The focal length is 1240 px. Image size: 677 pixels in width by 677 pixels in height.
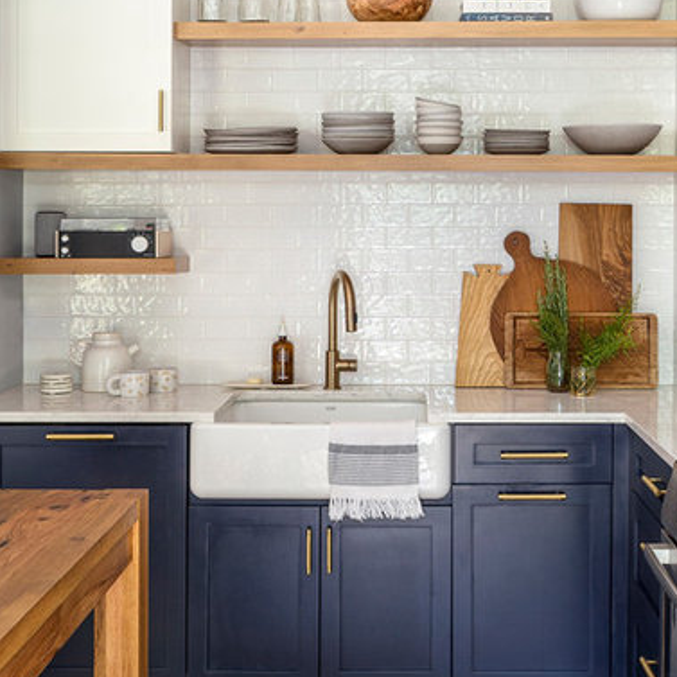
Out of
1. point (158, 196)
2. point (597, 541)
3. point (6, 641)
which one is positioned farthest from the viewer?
point (158, 196)

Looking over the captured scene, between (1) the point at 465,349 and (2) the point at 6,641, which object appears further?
(1) the point at 465,349

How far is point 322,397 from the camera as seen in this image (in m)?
3.96

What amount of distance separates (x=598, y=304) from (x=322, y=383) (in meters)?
0.95

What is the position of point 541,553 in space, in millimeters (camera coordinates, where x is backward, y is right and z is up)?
(-3548, 577, -610)

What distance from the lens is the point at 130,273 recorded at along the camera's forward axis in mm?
3946

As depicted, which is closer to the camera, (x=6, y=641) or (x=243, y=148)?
(x=6, y=641)

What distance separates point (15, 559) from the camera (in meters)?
1.87

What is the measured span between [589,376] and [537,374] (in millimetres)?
259

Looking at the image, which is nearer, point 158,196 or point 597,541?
point 597,541

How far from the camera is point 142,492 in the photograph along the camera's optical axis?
7.69 feet

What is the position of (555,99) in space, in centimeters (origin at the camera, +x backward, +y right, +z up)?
(-405, 72, 79)

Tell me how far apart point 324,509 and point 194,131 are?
138 centimetres

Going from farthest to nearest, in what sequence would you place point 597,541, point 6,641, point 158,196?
1. point 158,196
2. point 597,541
3. point 6,641

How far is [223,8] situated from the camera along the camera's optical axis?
3998 millimetres

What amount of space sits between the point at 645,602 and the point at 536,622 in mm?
467

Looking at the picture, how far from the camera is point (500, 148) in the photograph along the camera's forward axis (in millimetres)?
3789

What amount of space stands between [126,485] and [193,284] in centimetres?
83

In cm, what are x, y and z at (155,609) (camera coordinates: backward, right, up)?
(-365, -51, -76)

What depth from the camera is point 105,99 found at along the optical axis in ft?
12.5

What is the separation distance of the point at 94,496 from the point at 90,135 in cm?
184

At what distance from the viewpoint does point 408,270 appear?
13.6ft

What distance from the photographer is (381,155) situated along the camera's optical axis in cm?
381
